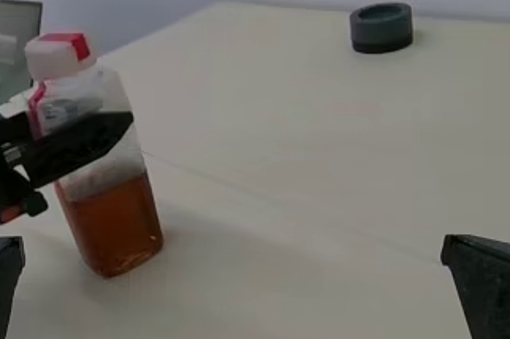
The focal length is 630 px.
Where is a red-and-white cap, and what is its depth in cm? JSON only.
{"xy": [57, 56], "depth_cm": 37.8}
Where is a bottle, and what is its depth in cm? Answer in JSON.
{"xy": [106, 197], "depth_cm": 40.8}
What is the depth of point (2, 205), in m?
0.365
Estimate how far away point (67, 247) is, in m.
0.474
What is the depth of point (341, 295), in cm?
36.0
